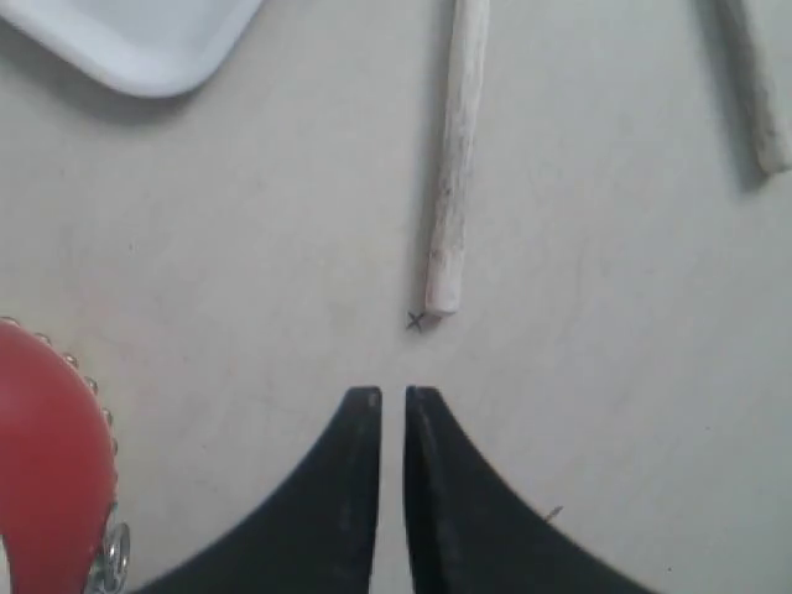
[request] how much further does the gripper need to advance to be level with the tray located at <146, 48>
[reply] About 14.0 centimeters along the axis.
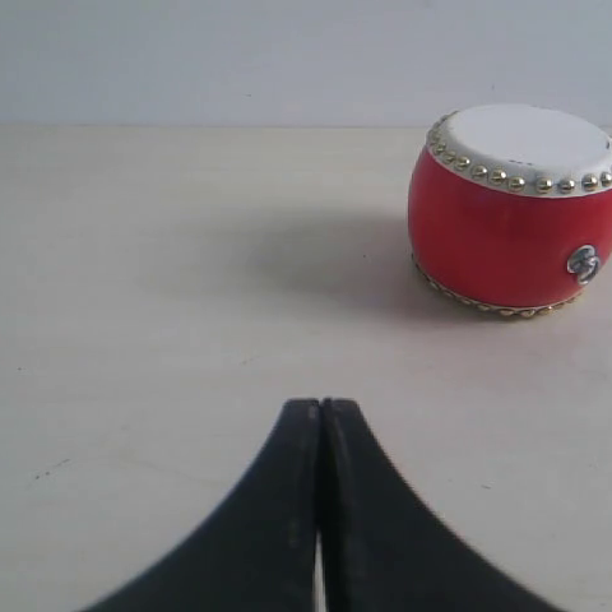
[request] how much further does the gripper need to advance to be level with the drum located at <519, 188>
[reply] About 24.3 centimeters along the axis.
